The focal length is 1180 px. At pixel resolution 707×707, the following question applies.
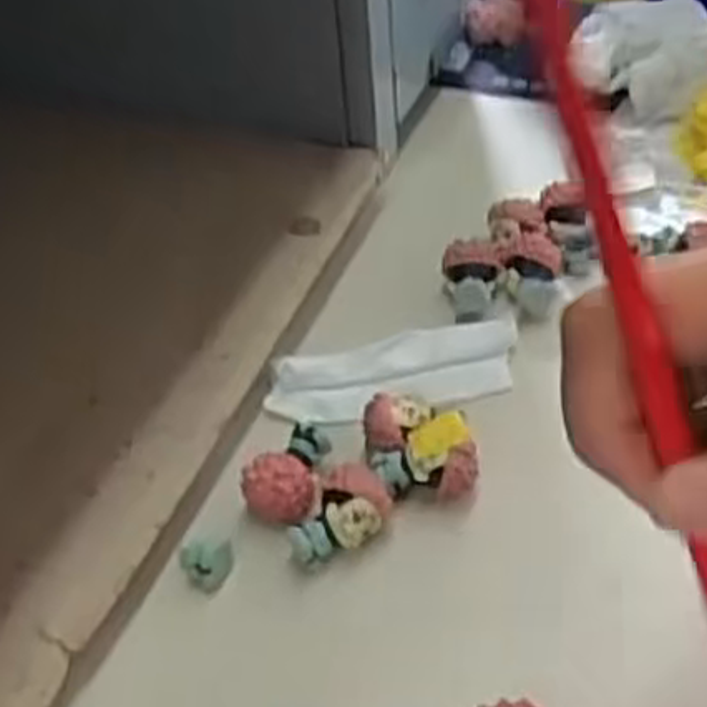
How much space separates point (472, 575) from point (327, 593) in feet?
0.133

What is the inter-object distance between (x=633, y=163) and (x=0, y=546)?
0.853ft

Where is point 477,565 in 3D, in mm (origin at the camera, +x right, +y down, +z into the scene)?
(35, 59, 331)

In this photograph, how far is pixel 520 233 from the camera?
399mm

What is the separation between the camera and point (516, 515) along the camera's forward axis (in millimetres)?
333

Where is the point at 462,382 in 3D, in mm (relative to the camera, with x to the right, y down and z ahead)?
(34, 9, 368)

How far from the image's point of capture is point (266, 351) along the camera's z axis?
369mm

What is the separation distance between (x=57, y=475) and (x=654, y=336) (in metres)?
0.193

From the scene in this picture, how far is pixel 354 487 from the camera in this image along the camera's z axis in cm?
31.7

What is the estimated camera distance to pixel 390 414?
340mm

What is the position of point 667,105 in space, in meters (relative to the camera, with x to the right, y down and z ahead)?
(0.129, -0.102, 0.470)

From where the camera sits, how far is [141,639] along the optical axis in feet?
1.035

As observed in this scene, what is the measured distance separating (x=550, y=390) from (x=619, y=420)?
16.7 cm

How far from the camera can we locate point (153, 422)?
34.5 centimetres

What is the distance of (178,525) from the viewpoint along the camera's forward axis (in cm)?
32.5

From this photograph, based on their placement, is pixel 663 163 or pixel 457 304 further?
pixel 663 163

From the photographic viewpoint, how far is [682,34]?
468 millimetres

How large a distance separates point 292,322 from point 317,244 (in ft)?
0.112

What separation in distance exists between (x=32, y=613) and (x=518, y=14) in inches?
14.07
